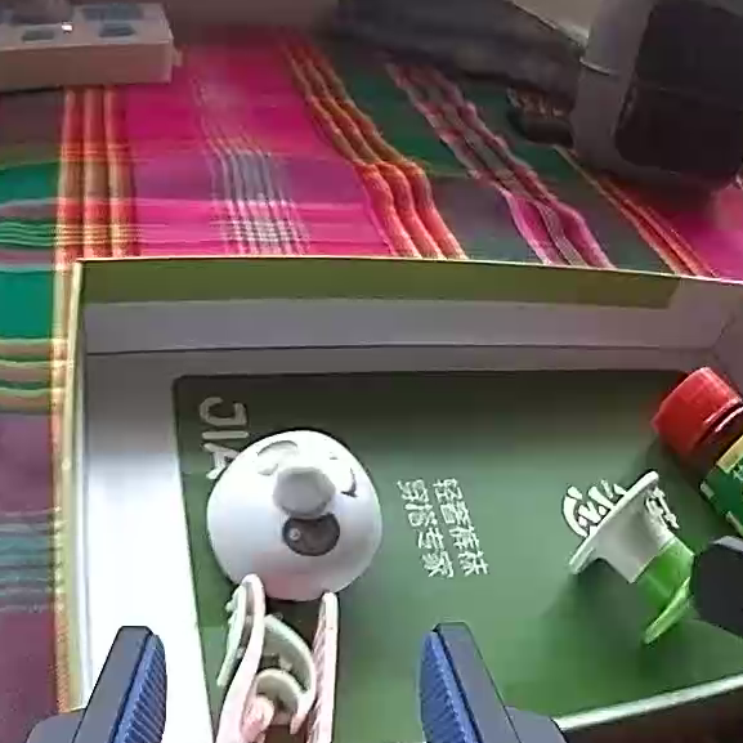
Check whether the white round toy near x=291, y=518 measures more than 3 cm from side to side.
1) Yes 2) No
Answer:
1
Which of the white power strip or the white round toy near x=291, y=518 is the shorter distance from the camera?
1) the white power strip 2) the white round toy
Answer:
2
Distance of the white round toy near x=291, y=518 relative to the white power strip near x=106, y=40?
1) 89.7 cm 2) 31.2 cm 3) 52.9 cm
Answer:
2
